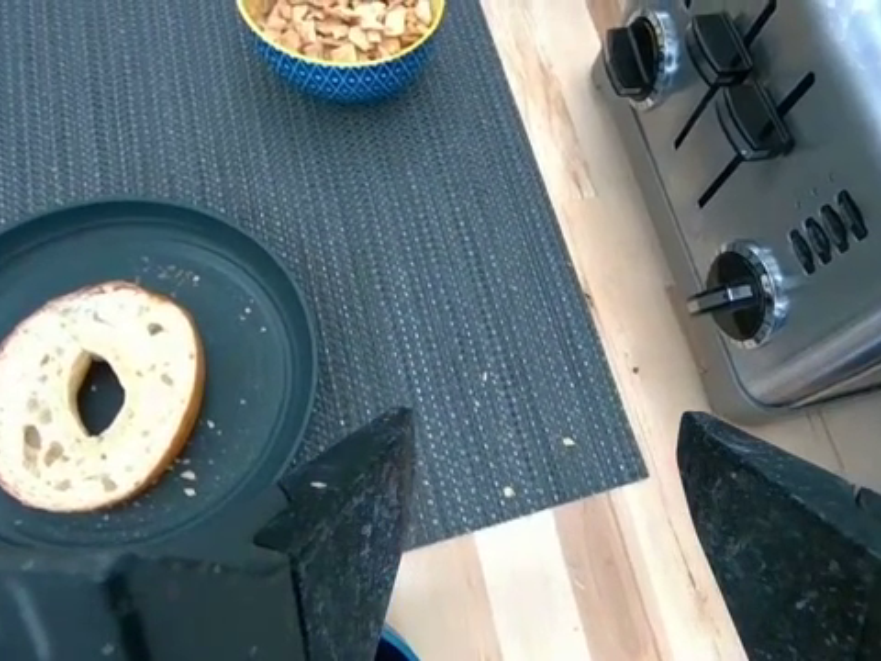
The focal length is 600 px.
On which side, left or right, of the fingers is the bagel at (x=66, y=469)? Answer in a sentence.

Relative to my fingers, the bagel is on my left.

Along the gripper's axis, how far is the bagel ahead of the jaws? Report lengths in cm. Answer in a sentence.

In the gripper's forward direction, the gap from the tips to the bagel measures 13.0 cm.

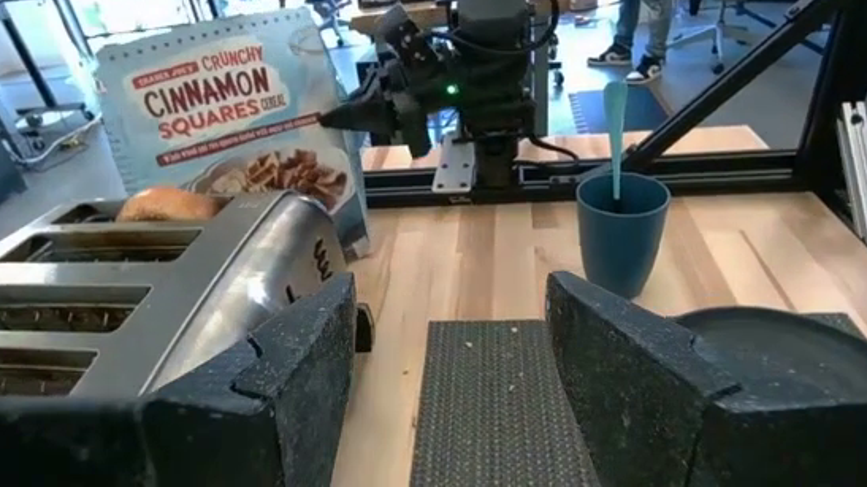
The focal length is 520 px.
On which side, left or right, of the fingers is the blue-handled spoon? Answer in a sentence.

Relative to my fingers, the blue-handled spoon is on my right.

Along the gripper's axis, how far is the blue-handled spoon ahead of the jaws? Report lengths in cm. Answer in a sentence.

In the gripper's forward direction, the gap from the tips to the blue-handled spoon measures 38.9 cm.

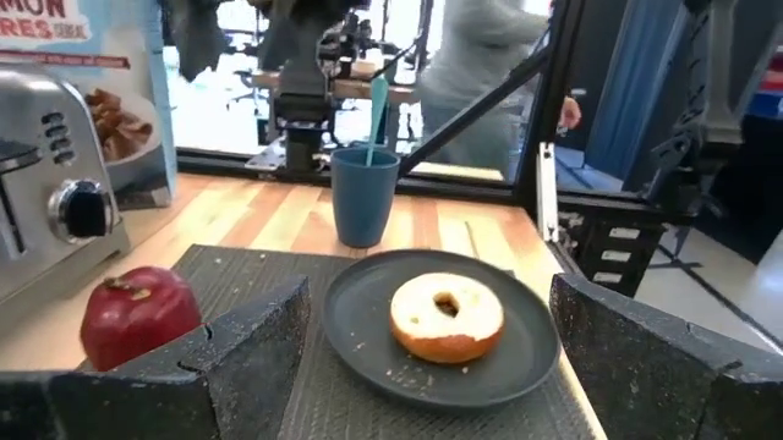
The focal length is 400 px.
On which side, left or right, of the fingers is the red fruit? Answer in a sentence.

Relative to my fingers, the red fruit is on my left.

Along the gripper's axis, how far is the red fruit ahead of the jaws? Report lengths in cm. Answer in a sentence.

In the gripper's forward direction, the gap from the tips to the red fruit measures 9.7 cm.

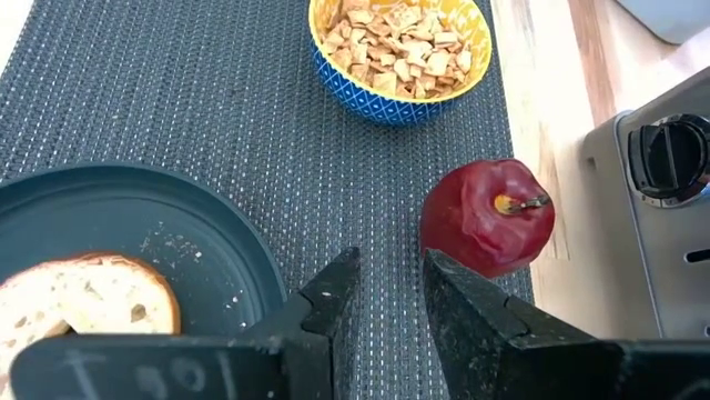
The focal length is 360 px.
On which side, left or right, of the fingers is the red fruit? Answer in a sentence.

Relative to my fingers, the red fruit is on my right.

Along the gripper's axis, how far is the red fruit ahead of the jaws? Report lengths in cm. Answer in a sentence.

In the gripper's forward direction, the gap from the tips to the red fruit measures 6.4 cm.

